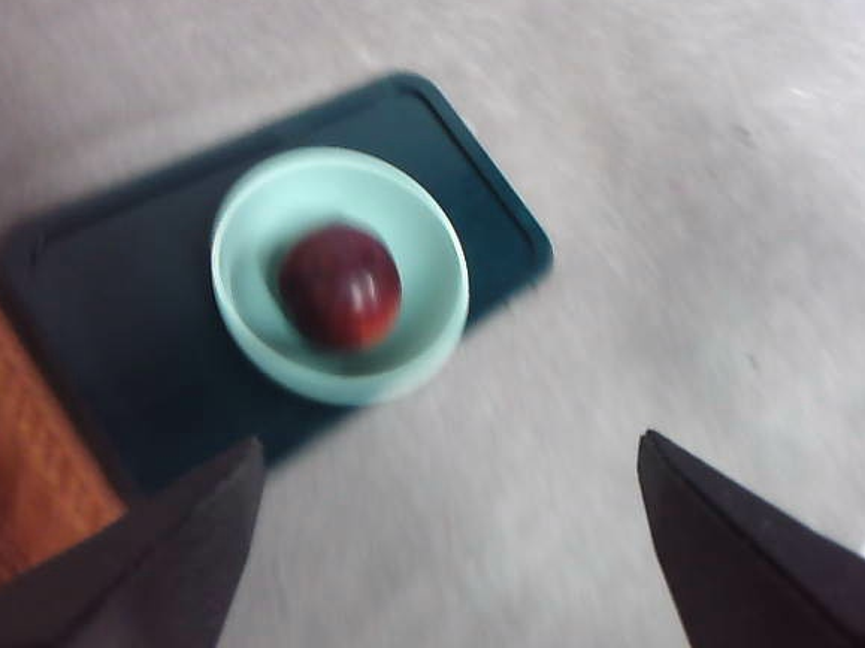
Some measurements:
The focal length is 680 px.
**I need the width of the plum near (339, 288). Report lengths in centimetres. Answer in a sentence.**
The plum near (339, 288) is approximately 5.8 centimetres in width.

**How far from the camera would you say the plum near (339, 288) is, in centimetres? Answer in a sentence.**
In this image, the depth of the plum near (339, 288) is roughly 32.3 centimetres.

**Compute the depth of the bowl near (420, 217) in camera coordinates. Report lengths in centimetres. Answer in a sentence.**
Measured from the camera, the bowl near (420, 217) is 35.9 centimetres away.

